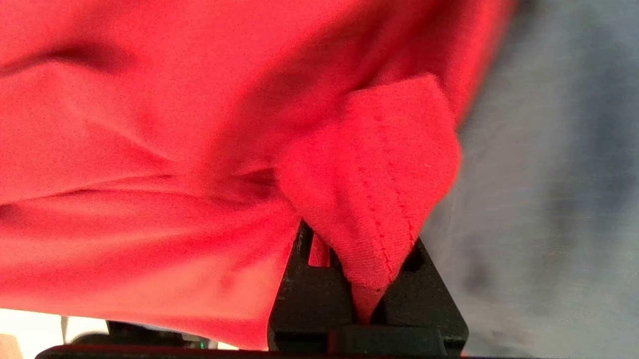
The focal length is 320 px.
How far does the spot at (227, 274) sit from the spot at (160, 128)?
A) 7.9 cm B) 3.7 cm C) 11.4 cm D) 5.4 cm
=> A
Please compare the spot at (202, 241) and the spot at (264, 150) and say which is nearer to the camera.
A) the spot at (264, 150) B) the spot at (202, 241)
=> A
how far away is the spot at (158, 315) from the camera in this shot
A) 34.1 cm B) 9.3 cm C) 17.8 cm
=> C
